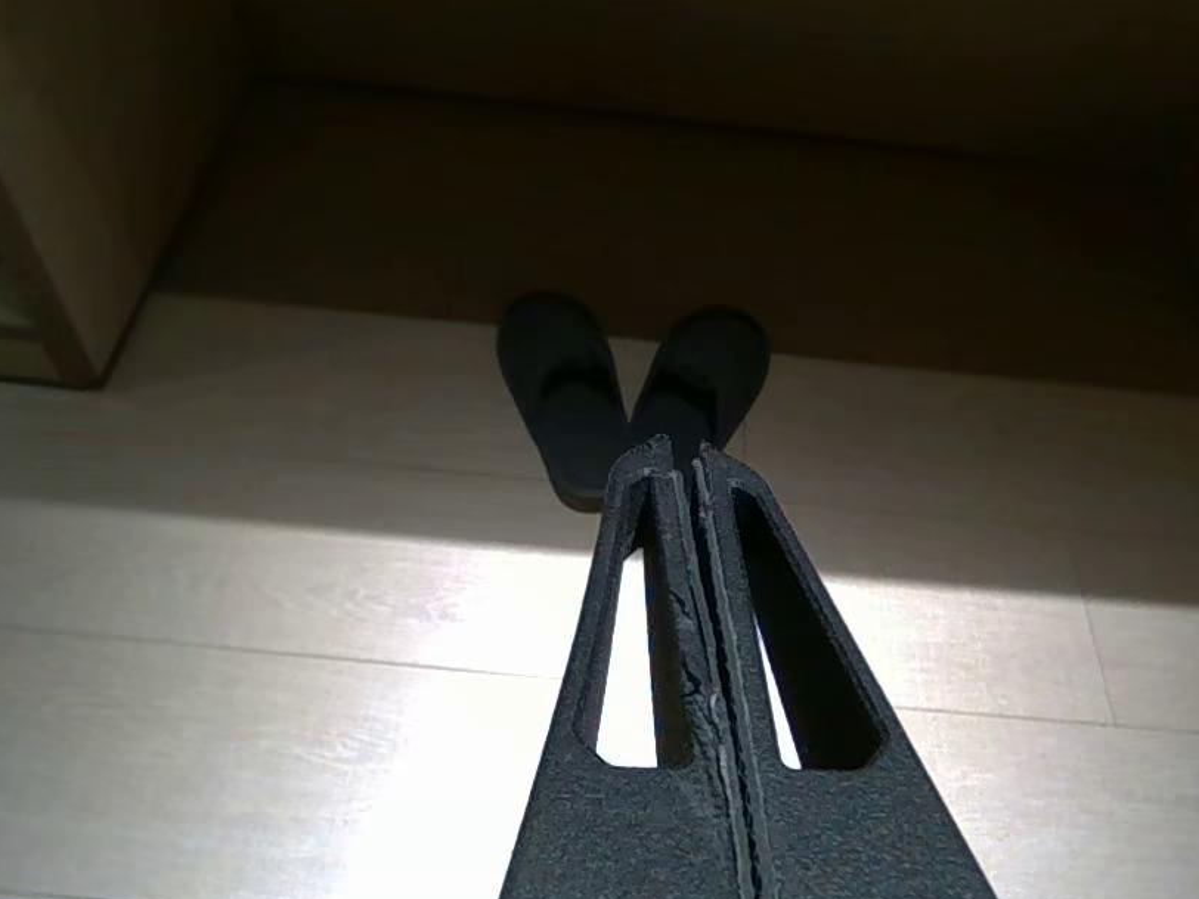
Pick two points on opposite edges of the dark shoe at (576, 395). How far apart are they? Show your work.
Real size ≈ 9.7 cm
Opposite edges: (523, 420), (615, 378)
Apparent size = √((615 − 523)² + (420 − 378)²) = 101 px
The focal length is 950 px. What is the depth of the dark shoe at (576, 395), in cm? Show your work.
Depth = focal length × real size ÷ apparent size = 950 × 9.7 ÷ 101 = 91.2 cm
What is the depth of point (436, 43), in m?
1.11
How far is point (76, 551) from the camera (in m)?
0.80
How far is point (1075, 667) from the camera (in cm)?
80.6
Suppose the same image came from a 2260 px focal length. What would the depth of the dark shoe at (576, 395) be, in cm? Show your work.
Depth = focal length × real size ÷ apparent size = 2260 × 9.7 ÷ 101 = 217.0 cm
